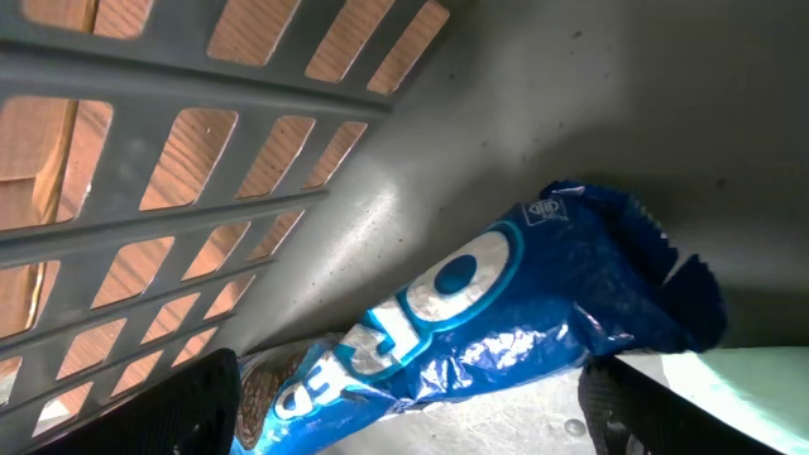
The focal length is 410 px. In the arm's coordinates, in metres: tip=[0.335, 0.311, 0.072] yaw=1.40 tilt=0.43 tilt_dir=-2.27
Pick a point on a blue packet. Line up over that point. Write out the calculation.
Blue packet: pixel (480, 315)
Where the gripper would land: (408, 367)
Offset right in the image ~ 0.016 m
Offset up in the image ~ 0.016 m
Image right, in the arm's axes = (cos(yaw), sin(yaw)) = (cos(1.40), sin(1.40)) = (0.170, 0.985)
Image up, in the arm's axes = (-sin(yaw), cos(yaw)) = (-0.985, 0.170)
Move = offset right * image right + offset up * image up = 0.016 * (0.170, 0.985) + 0.016 * (-0.985, 0.170) = (-0.013, 0.018) m
Target = tip + move = (0.335, 0.311) + (-0.013, 0.018) = (0.322, 0.329) m
Length of the move = sqrt((-0.013)**2 + 0.018**2) = 0.022 m
Lined up before the move (within 0.02 m)? 0.022 >= 0.02, so no
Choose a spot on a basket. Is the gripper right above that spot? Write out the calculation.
Basket: pixel (190, 216)
Where the gripper would land: (408, 367)
Offset right in the image ~ -0.055 m
Offset up in the image ~ 0.034 m
Image right, in the arm's axes = (cos(yaw), sin(yaw)) = (cos(1.40), sin(1.40)) = (0.170, 0.985)
Image up, in the arm's axes = (-sin(yaw), cos(yaw)) = (-0.985, 0.170)
Move = offset right * image right + offset up * image up = -0.055 * (0.170, 0.985) + 0.034 * (-0.985, 0.170) = (-0.043, -0.048) m
Target = tip + move = (0.335, 0.311) + (-0.043, -0.048) = (0.292, 0.263) m
Length of the move = sqrt((-0.043)**2 + (-0.048)**2) = 0.064 m
Lined up (within 0.02 m)? 0.064 >= 0.02, so no
